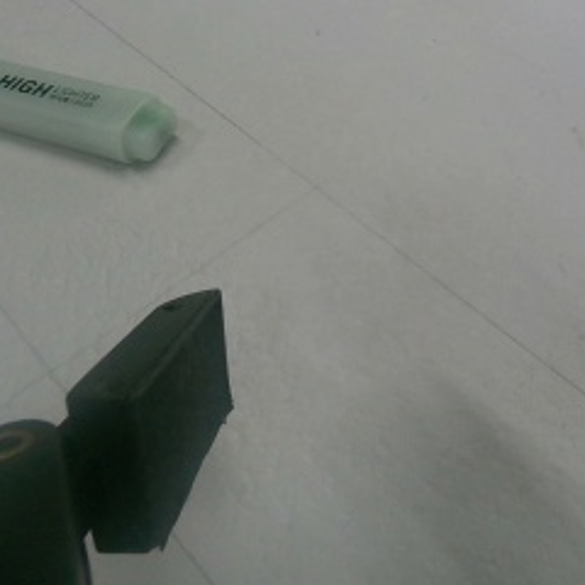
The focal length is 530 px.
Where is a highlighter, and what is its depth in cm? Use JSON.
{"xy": [108, 120], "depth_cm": 16.4}
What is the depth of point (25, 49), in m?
0.206
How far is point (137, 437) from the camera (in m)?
0.065
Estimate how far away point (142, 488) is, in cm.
6.7
